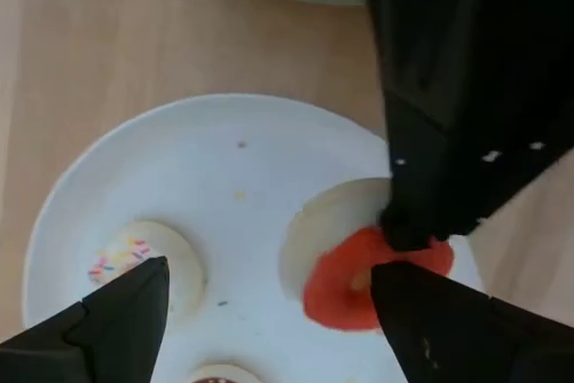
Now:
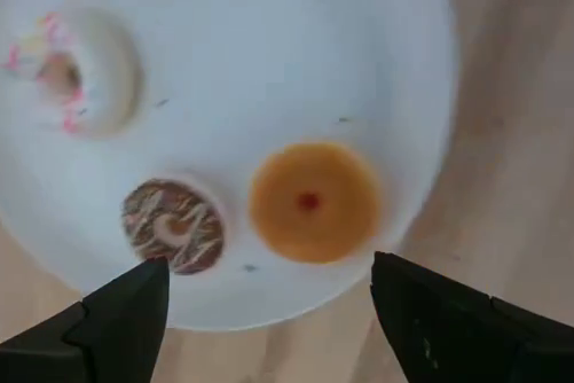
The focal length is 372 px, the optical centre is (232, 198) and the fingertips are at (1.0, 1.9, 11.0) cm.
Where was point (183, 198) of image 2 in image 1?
out of view
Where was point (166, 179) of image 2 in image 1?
[224, 378]
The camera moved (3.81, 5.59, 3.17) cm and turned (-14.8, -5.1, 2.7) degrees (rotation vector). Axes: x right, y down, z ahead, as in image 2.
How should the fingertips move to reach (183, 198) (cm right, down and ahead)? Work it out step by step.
In image 1: out of view, so can't triangulate
Estimated depth ~ 15.5 cm
Right of the camera = (x - centre x) * depth / focal length = (183 - 232) * 15.5 / 372 = -2.0 cm
Down from the camera = (y - centre y) * depth / focal length = (198 - 198) * 15.5 / 372 = 0.0 cm
Offset = (right, down, depth) - fingertips = (-2.0, 0.0, 15.5) - (1.0, 1.9, 11.0) = (-3.0, -1.9, 4.5) cm
Between the fingers? no
